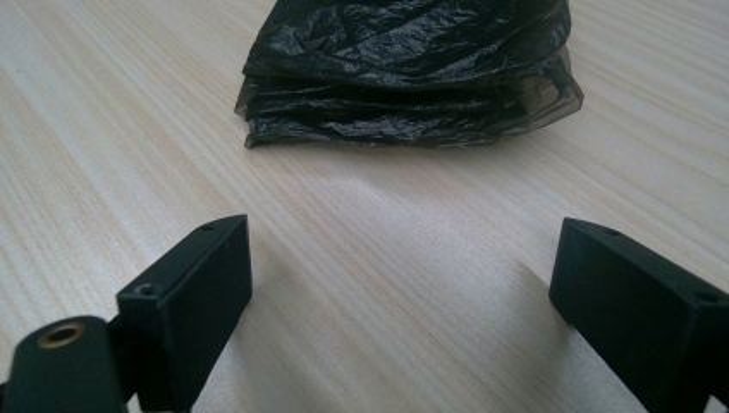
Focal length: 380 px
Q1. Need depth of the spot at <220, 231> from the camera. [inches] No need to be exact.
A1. ~3 inches

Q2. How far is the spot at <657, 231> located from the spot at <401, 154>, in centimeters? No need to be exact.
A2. ~9 centimeters

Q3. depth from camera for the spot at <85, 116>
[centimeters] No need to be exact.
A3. ~14 centimeters

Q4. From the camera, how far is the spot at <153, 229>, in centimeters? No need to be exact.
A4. ~12 centimeters

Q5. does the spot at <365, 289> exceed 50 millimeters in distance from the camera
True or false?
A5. true

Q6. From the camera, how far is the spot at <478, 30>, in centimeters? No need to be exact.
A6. ~13 centimeters

